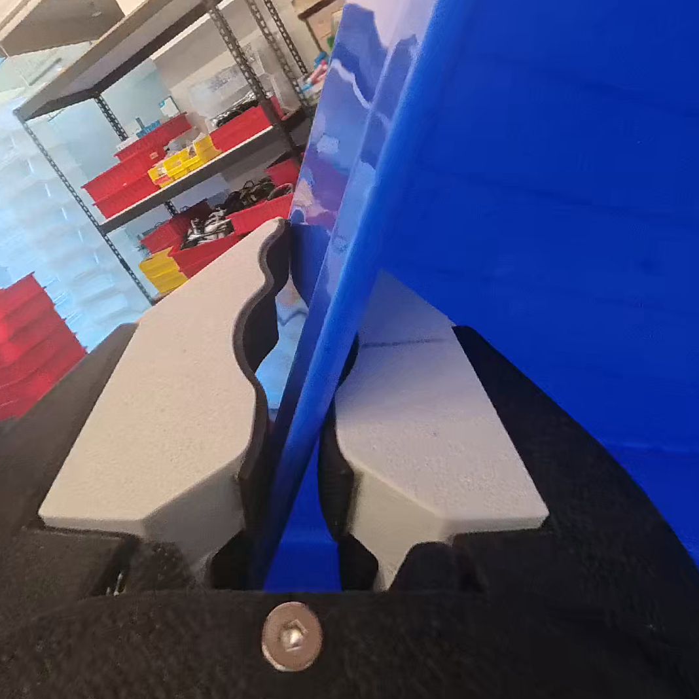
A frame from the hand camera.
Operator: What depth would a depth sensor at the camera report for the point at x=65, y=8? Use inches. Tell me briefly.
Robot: Close to 104.1 inches.
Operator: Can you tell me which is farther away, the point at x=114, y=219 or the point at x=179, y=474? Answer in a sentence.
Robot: The point at x=114, y=219 is deeper.
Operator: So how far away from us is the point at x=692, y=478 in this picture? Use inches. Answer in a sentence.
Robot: The depth is 10.5 inches.
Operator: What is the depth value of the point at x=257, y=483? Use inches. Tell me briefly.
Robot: Around 3.1 inches.
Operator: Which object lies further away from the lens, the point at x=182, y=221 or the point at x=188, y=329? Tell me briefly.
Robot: The point at x=182, y=221, by depth.
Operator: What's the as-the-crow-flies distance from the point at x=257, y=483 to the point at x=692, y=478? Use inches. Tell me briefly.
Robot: Estimated: 10.0 inches.
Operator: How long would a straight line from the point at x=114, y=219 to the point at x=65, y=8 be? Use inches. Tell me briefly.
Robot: Estimated: 55.7 inches.
